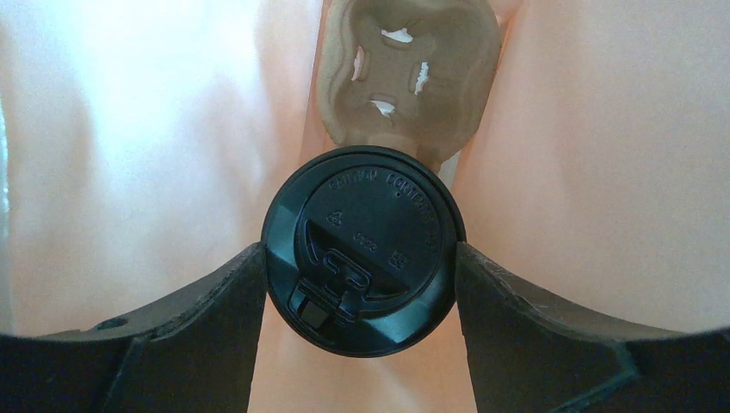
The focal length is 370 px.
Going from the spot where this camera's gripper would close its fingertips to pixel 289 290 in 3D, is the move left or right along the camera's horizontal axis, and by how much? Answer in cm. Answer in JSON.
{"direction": "left", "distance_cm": 2.8}

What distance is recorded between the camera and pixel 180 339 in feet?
0.246

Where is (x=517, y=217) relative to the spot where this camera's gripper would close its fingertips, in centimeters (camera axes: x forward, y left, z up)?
(10.4, -10.5, 1.1)

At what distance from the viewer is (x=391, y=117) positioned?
183mm

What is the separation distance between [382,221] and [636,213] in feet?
0.590

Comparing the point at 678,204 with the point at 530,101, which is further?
the point at 530,101

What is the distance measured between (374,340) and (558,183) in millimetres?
172

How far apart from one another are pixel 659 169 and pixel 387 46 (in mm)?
178

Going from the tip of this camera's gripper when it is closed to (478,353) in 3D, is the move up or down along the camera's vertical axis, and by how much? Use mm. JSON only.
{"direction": "down", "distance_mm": 29}

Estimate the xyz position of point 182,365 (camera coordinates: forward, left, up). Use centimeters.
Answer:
(7.6, 3.8, -3.3)

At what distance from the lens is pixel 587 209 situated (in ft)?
0.769

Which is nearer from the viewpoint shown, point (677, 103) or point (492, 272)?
point (492, 272)

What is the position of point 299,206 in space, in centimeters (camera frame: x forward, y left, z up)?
(13.7, 2.5, 0.0)

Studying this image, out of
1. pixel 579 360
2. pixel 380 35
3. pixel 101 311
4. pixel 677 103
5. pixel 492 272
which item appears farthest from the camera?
pixel 101 311

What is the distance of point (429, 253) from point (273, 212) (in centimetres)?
5.9

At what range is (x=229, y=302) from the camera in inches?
3.99

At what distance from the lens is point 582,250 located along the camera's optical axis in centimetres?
23.6

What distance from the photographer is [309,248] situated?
139 mm

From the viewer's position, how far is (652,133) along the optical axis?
219 mm

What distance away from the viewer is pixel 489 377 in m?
0.107

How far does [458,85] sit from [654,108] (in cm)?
13.5

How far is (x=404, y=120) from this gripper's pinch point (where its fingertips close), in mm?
72

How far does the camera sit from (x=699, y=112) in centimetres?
20.9

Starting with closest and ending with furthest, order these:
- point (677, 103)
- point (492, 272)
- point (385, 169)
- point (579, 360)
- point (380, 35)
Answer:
point (579, 360), point (492, 272), point (385, 169), point (380, 35), point (677, 103)

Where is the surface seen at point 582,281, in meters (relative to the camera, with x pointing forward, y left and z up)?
(0.236, -0.138, -0.047)

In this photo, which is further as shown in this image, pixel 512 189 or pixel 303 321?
pixel 512 189

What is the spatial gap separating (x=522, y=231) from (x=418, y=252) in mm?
145
